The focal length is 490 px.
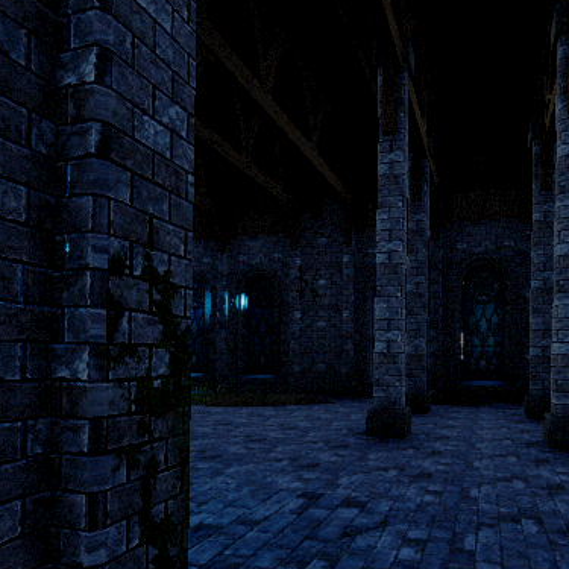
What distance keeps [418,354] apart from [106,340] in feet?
35.2

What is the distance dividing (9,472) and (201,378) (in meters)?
16.5

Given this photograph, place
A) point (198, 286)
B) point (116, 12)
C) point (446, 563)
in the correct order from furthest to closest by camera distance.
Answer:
point (198, 286), point (446, 563), point (116, 12)

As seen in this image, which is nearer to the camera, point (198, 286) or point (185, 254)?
point (185, 254)

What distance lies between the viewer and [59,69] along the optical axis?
2.79 m

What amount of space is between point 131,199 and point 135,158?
9.2 inches

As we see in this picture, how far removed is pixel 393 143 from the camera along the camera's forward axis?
9162mm

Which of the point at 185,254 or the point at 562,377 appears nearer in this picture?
the point at 185,254

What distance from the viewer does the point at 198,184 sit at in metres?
19.5

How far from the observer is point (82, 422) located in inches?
96.5

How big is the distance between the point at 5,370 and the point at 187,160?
168 centimetres

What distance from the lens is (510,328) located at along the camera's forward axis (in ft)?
47.7

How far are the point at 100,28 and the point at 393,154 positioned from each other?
7112 mm

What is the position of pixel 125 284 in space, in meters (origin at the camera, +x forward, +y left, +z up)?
(2.70, 0.83, -0.02)

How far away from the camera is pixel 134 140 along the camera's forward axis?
2.86 m

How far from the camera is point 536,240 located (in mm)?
11554

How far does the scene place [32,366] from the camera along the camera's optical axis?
2475 mm

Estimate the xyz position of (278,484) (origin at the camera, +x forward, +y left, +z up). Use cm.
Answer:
(530, 6, -231)

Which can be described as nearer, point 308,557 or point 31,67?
point 31,67

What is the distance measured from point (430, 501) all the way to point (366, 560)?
165 cm

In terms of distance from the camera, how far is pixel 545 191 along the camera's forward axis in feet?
38.2

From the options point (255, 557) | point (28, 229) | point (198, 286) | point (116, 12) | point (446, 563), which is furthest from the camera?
point (198, 286)

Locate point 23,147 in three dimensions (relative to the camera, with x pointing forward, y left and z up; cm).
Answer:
(257, 123, 62)
